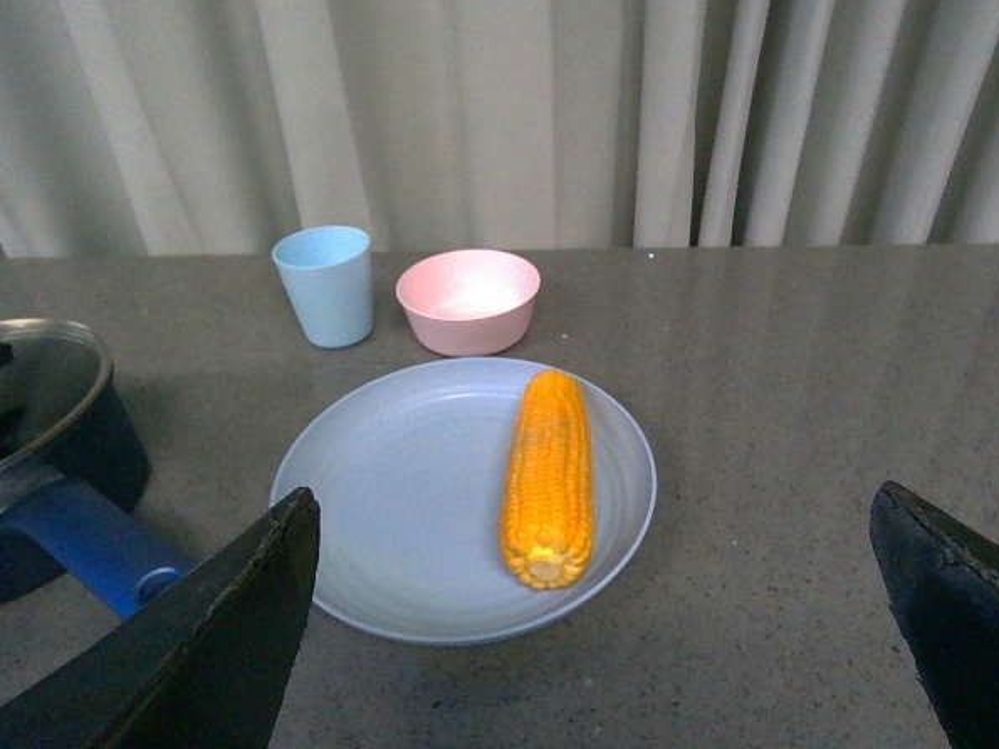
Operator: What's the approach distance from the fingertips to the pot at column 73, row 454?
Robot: approximately 20.7 cm
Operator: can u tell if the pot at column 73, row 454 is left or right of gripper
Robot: left
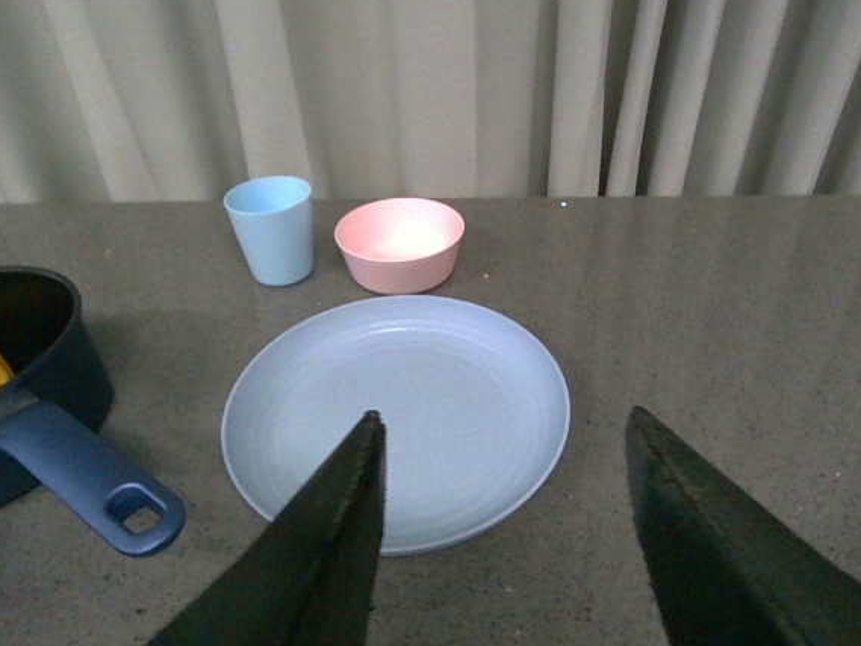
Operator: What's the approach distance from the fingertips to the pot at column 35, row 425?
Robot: approximately 14.9 cm
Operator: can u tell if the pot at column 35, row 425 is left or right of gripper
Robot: left
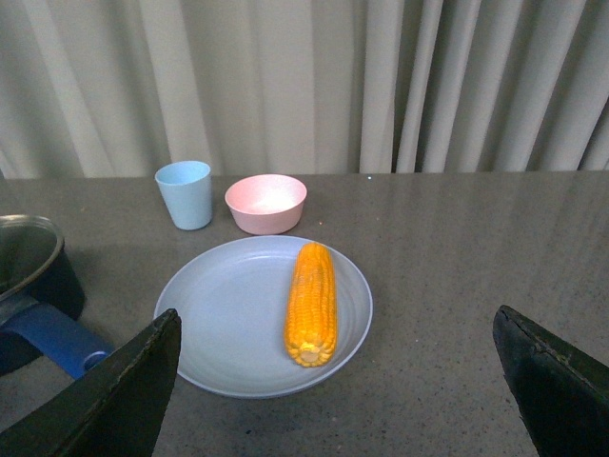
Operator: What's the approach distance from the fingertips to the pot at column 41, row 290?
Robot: approximately 20.6 cm
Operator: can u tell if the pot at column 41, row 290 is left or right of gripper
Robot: left
